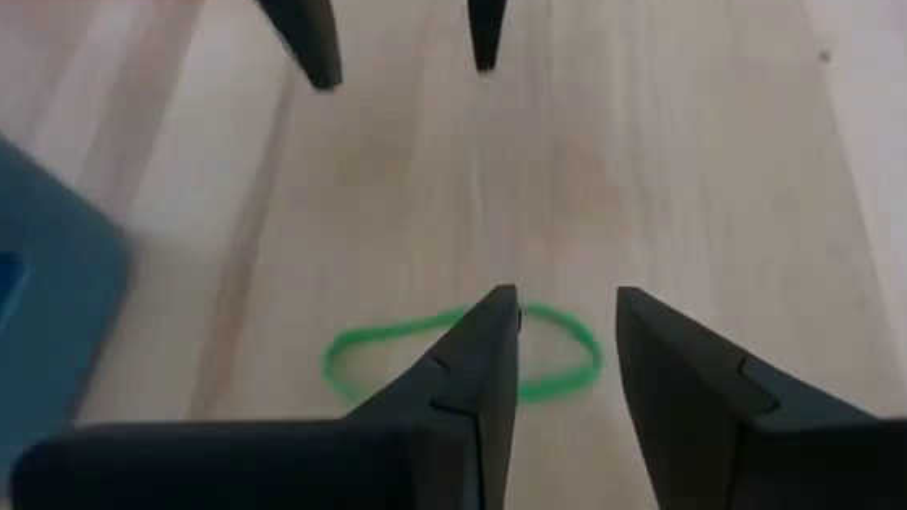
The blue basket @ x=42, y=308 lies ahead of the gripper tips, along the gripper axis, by 0.019 m.
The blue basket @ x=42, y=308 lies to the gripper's left.
